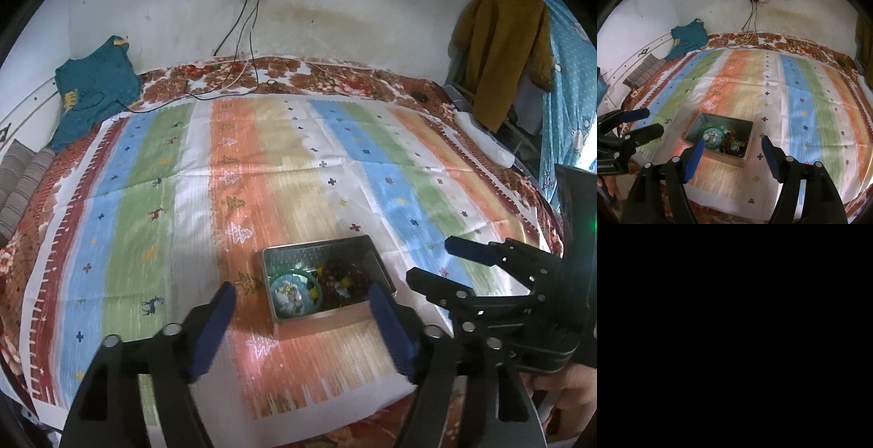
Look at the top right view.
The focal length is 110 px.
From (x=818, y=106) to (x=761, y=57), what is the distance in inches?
16.73

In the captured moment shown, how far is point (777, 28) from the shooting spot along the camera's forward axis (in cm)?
71.0

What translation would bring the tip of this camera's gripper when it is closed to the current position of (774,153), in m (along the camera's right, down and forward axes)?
(0.034, -0.001, -0.046)

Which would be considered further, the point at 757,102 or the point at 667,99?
the point at 667,99

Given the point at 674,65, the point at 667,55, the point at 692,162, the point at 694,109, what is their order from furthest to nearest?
the point at 667,55
the point at 674,65
the point at 694,109
the point at 692,162

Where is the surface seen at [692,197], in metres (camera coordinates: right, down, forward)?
(-0.097, 0.194, 0.170)

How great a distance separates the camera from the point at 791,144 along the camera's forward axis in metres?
0.246

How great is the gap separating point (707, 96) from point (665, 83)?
340mm

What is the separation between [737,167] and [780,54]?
2.358 ft

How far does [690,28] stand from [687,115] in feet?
3.605

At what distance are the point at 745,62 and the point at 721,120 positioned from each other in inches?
15.82

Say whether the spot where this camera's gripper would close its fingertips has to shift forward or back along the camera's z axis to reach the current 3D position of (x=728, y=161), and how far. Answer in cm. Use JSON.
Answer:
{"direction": "forward", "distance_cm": 7.9}

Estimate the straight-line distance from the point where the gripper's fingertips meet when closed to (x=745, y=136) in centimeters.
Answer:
15.3

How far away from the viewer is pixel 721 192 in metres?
0.184

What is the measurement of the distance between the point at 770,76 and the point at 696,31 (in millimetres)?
981

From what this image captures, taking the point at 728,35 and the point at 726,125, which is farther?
the point at 728,35

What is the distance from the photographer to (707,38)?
839mm

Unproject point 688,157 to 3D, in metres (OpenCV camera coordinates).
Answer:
(-0.038, 0.037, 0.076)

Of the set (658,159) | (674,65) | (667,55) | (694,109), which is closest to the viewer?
(658,159)

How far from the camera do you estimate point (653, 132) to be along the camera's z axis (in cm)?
9.1

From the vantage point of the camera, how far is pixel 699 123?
0.264m

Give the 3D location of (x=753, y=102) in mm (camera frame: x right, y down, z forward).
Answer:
(64, -34, 356)

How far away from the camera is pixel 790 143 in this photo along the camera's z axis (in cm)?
24.9

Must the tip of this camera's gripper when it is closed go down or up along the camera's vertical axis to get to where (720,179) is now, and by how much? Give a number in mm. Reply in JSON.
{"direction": "down", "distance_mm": 115}

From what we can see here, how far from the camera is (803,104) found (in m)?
0.328

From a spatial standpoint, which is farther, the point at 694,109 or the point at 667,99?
the point at 667,99

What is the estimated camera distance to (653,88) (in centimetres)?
49.0
